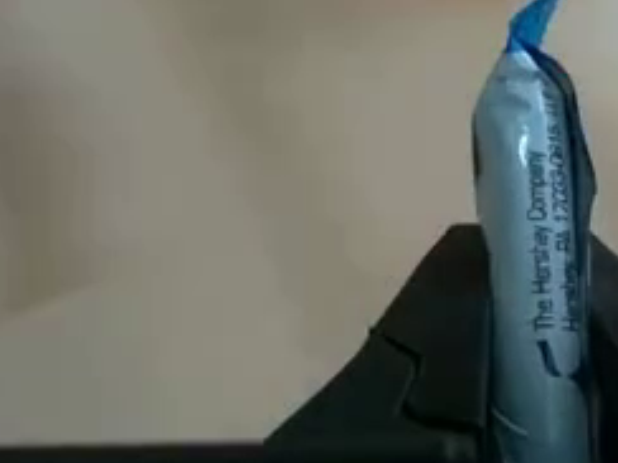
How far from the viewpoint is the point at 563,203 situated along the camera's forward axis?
0.083m

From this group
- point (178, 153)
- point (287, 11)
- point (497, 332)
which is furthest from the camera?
point (287, 11)

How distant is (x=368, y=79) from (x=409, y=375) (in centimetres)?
22.5

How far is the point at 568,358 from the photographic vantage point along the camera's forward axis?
80mm

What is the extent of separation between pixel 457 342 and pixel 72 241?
200mm

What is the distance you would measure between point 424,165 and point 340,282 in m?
0.050

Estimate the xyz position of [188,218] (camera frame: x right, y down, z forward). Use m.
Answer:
(-0.035, -0.004, 0.262)

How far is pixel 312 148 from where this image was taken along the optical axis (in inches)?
10.79

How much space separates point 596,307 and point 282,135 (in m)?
0.203

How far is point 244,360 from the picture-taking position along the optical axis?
9.75 inches

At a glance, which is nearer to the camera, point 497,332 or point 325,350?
point 497,332

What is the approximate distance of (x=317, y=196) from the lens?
0.877 ft

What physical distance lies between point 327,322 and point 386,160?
0.189 feet

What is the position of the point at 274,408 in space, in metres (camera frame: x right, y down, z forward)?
(-0.008, 0.049, 0.243)

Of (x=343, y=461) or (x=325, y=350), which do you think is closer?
(x=343, y=461)

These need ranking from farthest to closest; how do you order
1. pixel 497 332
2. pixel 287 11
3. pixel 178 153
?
pixel 287 11, pixel 178 153, pixel 497 332

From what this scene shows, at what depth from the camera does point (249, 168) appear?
0.270 meters

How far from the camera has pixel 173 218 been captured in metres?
0.262

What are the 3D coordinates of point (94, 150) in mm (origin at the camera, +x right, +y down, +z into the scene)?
(-64, -26, 269)

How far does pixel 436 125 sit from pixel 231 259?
8.2 cm

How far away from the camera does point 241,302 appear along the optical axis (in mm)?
254

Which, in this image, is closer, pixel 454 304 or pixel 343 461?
pixel 343 461

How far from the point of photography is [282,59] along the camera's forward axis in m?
0.285
